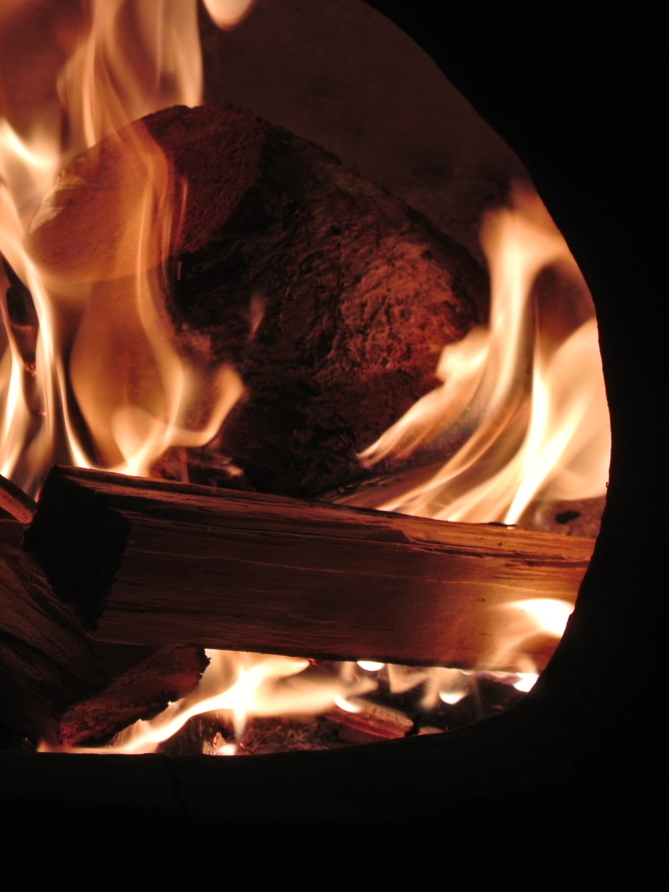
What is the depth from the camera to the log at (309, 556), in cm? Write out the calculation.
Opposite edges: (26, 528), (574, 599)
Real span across the view ≈ 23.1 cm
Span in pixels = √((574 − 26)² + (599 − 528)²) = 553 px
Focal length ≈ 3010 px
Distance from the camera = focal length × real span / span in pixels = 3010 × 23.1 / 553 = 125.7 cm
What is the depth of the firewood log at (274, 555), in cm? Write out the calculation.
Opposite edges: (31, 519), (578, 595)
Real span across the view ≈ 23.1 cm
Span in pixels = √((578 − 31)² + (595 − 519)²) = 552 px
Distance from the camera = focal length × real span / span in pixels = 3010 × 23.1 / 552 = 126.0 cm
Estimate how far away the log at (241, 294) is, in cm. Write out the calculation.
Opposite edges: (70, 165), (402, 416)
Real span across the view ≈ 19.0 cm
Span in pixels = √((402 − 70)² + (416 − 165)²) = 416 px
Distance from the camera = focal length × real span / span in pixels = 3010 × 19.0 / 416 = 137.5 cm
